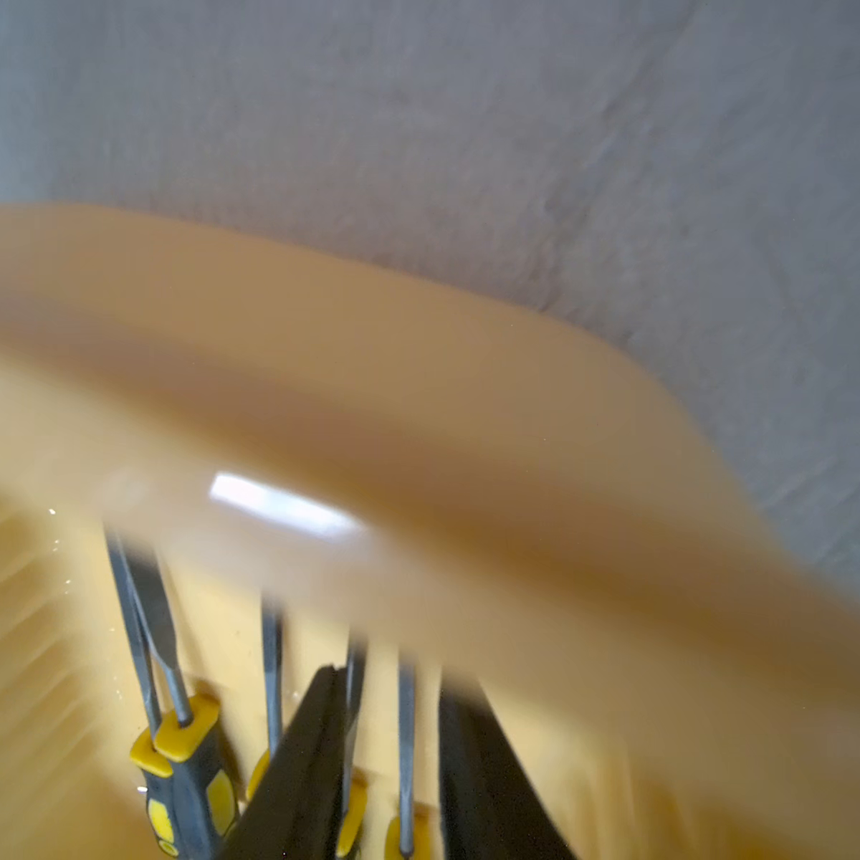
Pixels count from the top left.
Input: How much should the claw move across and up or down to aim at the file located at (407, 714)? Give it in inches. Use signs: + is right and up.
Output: (0, -1)
